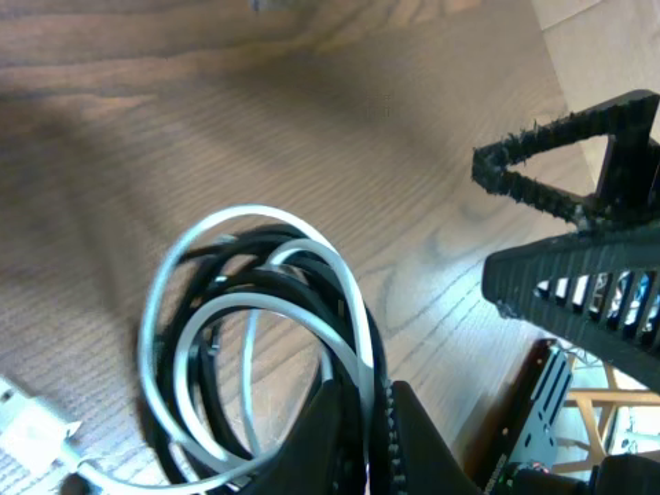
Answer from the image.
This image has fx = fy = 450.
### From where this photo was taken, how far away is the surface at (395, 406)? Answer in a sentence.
The camera sees the surface at (395, 406) at a depth of 7.9 centimetres.

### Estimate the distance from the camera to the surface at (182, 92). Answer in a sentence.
The range from the camera to the surface at (182, 92) is 27.5 centimetres.

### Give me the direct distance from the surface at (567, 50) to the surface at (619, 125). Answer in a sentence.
The surface at (567, 50) and the surface at (619, 125) sit about 61.0 centimetres from each other.

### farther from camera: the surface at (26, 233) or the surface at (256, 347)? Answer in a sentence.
In terms of distance to the camera, between the surface at (26, 233) and the surface at (256, 347) the larger belongs to the surface at (256, 347).

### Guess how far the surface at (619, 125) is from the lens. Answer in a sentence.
The range from the camera to the surface at (619, 125) is 17.2 centimetres.

